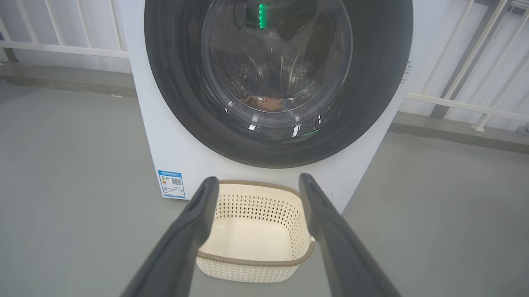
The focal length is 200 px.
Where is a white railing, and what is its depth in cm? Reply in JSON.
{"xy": [59, 48], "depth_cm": 99.3}
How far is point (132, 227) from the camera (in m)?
0.53
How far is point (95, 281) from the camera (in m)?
0.41
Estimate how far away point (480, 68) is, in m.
1.15
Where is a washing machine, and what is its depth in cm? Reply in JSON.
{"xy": [272, 77], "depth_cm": 43.3}
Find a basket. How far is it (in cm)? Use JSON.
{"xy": [254, 251], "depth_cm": 52.5}
